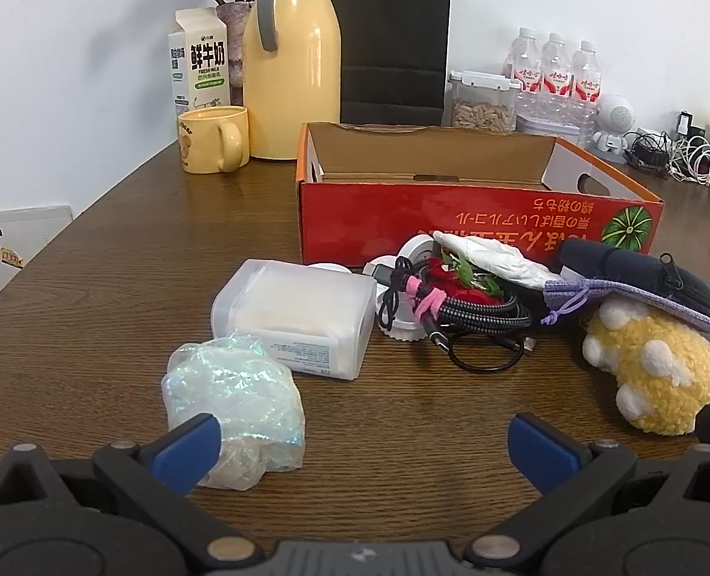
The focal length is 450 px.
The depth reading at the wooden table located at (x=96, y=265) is 36.1 centimetres.
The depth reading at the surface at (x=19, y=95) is 75.8 centimetres.
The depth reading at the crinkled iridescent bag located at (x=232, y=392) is 17.1 centimetres.
